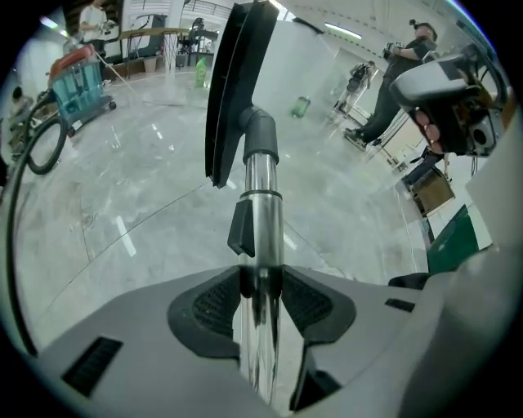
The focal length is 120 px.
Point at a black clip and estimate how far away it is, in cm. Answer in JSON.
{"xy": [243, 229], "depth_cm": 9.8}
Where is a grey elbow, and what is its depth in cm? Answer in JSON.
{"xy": [260, 140], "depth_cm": 11.2}
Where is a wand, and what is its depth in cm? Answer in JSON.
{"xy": [263, 213], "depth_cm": 10.3}
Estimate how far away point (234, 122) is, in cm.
12.0
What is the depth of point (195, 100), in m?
0.49
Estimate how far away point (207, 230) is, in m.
0.22
